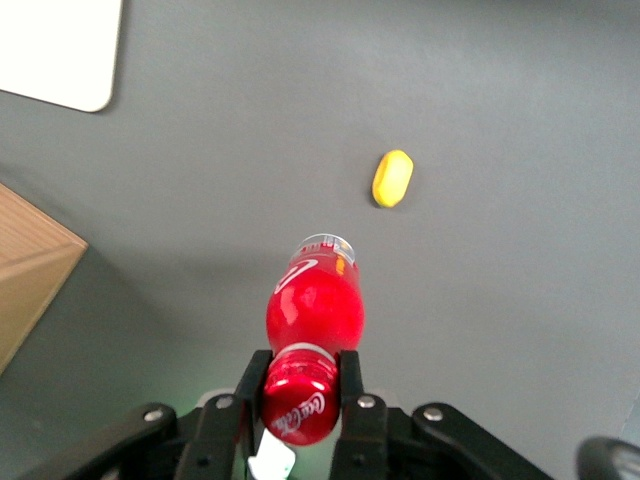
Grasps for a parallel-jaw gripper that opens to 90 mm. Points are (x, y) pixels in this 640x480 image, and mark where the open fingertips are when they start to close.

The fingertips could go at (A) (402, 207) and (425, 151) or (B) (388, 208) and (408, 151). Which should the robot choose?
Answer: B

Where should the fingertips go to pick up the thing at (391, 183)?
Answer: [[368, 171], [410, 185]]

